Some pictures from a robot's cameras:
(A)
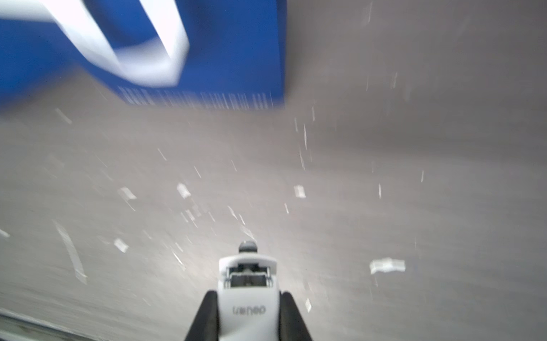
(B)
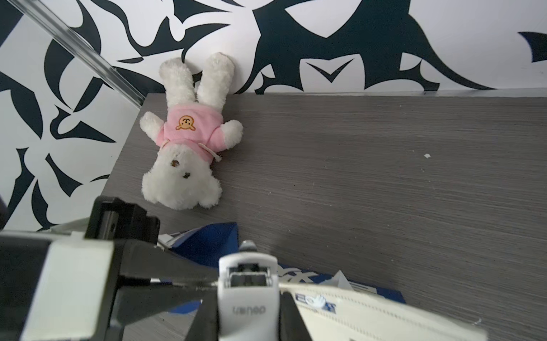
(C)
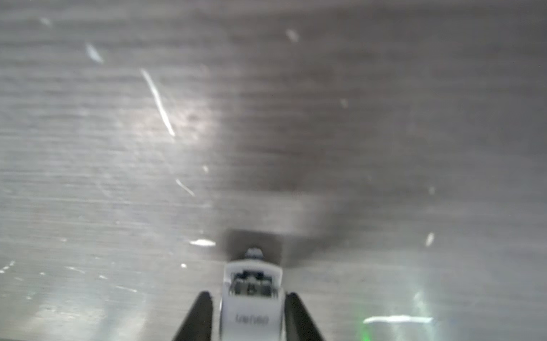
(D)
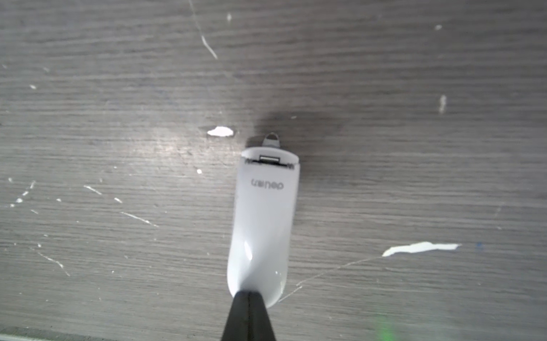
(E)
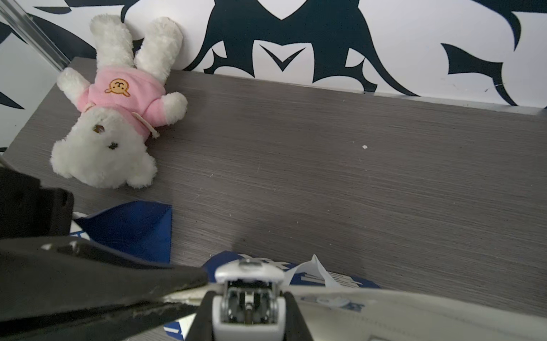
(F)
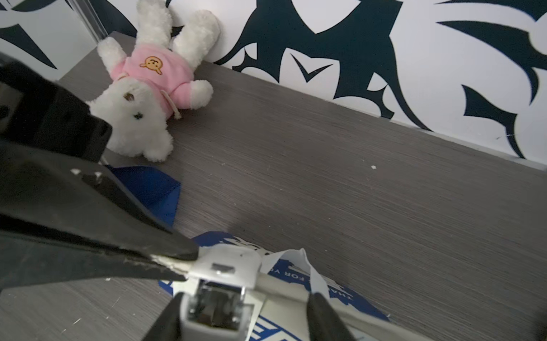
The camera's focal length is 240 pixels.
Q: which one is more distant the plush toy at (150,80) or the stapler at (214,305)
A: The plush toy.
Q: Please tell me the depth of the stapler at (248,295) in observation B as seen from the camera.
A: 8.1 cm.
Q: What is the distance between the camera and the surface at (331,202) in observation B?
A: 41.9 cm.
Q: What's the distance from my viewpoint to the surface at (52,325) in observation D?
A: 21.8 cm.
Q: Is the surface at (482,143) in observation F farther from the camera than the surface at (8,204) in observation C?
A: Yes.
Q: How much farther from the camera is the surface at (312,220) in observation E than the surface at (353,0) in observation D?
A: 29.6 cm.
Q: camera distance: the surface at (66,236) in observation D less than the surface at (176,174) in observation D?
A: No.
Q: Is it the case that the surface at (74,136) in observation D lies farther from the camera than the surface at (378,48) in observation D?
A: Yes.
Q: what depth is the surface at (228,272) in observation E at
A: 7.7 cm.
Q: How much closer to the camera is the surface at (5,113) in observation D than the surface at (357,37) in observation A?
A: 16.3 cm.
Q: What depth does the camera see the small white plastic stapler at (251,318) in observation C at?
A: 8.4 cm.
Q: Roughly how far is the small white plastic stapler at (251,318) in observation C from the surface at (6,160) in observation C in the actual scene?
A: 9.3 cm.
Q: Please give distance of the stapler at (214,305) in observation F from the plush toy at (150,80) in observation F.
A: 42.3 cm.
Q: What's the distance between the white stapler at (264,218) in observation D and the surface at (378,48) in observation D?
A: 6.5 cm.
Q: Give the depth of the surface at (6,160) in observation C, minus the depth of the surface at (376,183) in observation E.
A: -31.7 cm.
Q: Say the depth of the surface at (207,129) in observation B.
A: 47.2 cm.
